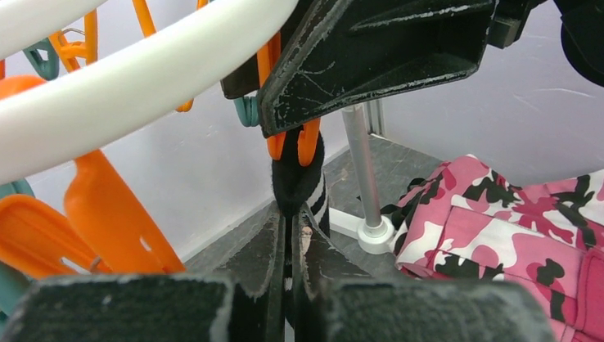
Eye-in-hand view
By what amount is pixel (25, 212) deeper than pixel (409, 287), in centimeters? Approx. 3.4 centimetres
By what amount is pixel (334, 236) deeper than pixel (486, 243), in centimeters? Approx. 14.6 centimetres
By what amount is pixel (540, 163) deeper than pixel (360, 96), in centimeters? Approx. 45.5 centimetres
